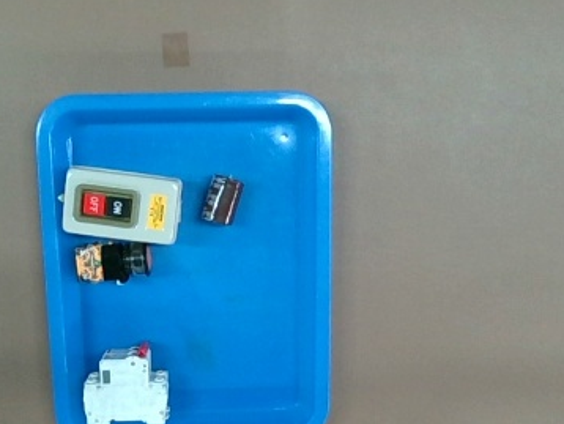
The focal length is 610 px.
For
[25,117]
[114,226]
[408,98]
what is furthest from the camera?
[408,98]

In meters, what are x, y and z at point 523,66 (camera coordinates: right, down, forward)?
(0.225, -0.134, 0.612)

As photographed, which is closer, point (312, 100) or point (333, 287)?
point (312, 100)

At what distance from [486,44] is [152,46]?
1.015 feet

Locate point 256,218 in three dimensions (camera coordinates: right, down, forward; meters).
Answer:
(-0.026, 0.007, 0.588)

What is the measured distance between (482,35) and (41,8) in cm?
40.4

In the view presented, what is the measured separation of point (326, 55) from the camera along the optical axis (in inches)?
23.09

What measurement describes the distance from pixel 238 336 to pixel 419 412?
0.674 ft

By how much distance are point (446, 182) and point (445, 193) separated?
11 millimetres

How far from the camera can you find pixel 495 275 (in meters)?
0.625

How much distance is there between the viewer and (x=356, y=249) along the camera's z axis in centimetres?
60.4

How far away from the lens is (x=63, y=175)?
54.6 centimetres

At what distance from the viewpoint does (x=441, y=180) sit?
0.610 meters

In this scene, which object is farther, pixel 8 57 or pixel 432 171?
pixel 432 171

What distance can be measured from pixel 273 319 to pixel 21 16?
36.4 centimetres

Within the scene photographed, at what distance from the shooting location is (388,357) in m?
0.618

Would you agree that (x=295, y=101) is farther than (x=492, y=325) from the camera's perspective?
No

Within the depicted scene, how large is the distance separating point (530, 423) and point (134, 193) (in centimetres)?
47.0

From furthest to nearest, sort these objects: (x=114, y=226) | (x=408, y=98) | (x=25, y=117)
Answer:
(x=408, y=98) > (x=25, y=117) > (x=114, y=226)

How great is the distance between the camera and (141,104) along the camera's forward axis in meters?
0.546

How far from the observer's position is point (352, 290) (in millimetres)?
607

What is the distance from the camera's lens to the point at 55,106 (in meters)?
0.532

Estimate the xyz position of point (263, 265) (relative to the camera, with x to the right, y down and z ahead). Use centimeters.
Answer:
(-1.8, 5.3, 59.3)
